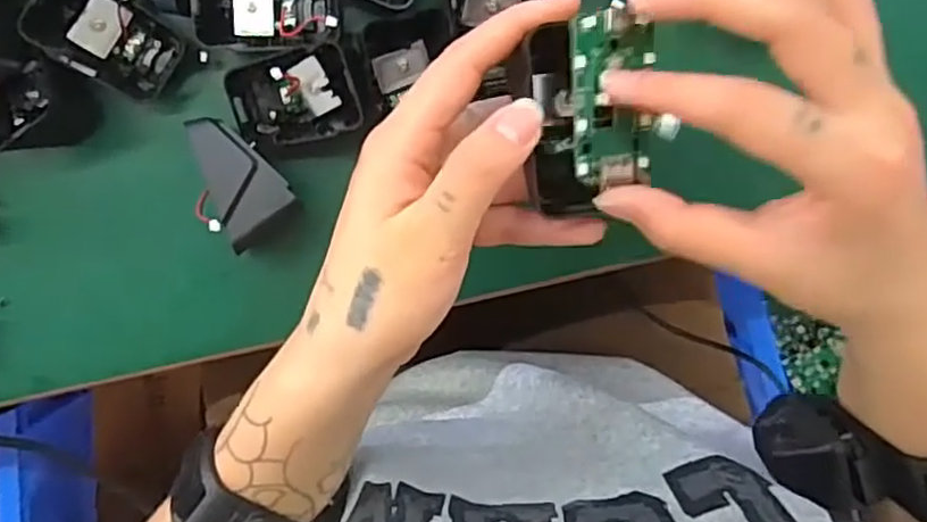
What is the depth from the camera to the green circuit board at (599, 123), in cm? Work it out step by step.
Edge pixels: (613, 0), (613, 186)
Physical size across the line of sight: about 6.6 cm
Apparent size = 186 - 0 = 186 px
Focal length: about 720 px
Distance = focal length * physical size / apparent size = 720 * 6.6 / 186 = 25.5 cm
